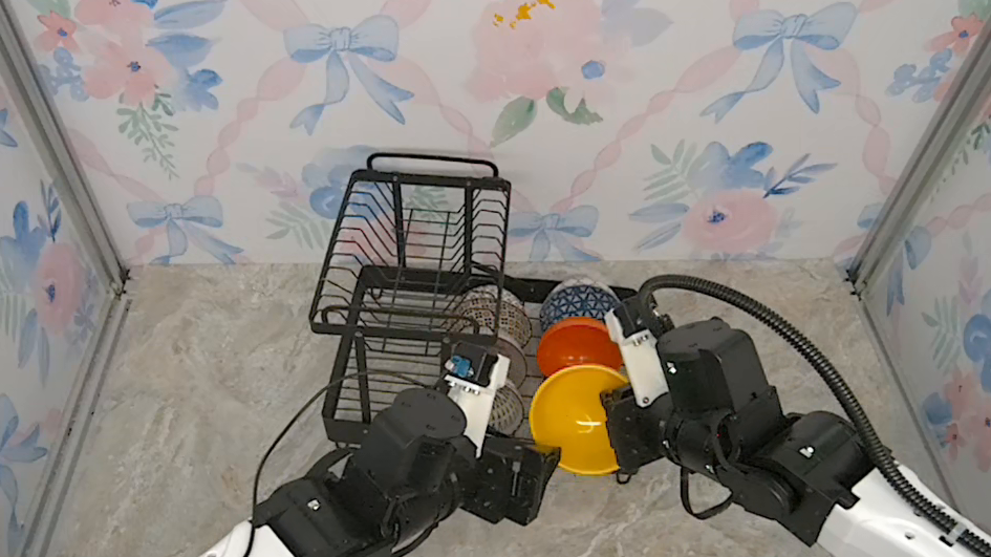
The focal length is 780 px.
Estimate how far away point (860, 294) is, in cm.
126.7
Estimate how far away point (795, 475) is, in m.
0.52
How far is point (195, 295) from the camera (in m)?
1.20
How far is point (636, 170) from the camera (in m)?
1.13
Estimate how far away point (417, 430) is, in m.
0.55
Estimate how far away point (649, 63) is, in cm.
100.5
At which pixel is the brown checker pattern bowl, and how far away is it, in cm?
(504, 315), 111.3 cm
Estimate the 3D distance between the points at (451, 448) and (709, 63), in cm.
71.1
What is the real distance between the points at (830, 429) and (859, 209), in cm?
78.4
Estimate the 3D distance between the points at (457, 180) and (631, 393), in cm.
43.4
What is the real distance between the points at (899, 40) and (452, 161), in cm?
58.0
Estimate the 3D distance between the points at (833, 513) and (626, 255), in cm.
79.1
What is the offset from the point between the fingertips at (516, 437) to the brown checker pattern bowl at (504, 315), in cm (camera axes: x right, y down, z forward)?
1.6, -13.5, 35.7
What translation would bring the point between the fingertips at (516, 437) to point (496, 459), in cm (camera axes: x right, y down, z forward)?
-2.6, 0.7, -10.7
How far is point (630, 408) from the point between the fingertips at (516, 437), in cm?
12.2
